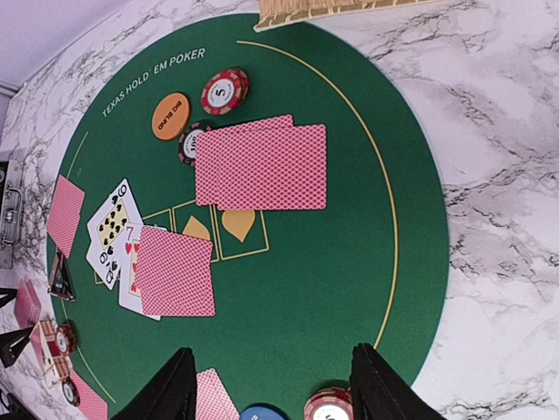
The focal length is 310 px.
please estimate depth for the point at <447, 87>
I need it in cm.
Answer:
19.5 cm.
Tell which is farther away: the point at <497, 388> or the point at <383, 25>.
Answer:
The point at <383, 25>.
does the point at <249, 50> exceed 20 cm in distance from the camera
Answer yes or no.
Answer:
Yes.
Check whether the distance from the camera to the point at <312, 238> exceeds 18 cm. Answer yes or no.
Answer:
Yes.
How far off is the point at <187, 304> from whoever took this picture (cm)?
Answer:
25.7 cm.
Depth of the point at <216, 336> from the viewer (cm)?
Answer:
24.3 cm.
